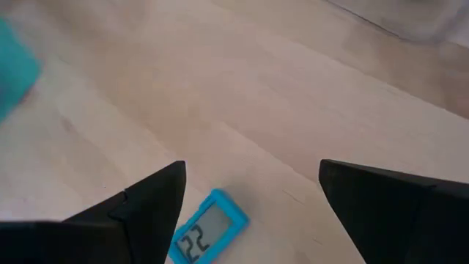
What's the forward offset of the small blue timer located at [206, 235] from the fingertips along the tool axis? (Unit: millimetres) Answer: Approximately 45 mm
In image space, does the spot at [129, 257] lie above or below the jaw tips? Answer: Below
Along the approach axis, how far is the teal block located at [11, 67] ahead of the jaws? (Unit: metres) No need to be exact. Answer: Approximately 0.17 m
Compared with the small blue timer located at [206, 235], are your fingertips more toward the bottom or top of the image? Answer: Top
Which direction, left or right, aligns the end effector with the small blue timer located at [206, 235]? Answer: Left
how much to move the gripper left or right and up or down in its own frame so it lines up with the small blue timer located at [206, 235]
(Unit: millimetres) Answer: Left by 32 mm, then down by 81 mm
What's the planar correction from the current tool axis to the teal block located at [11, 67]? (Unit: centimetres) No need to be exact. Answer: Left by 26 cm, then up by 3 cm
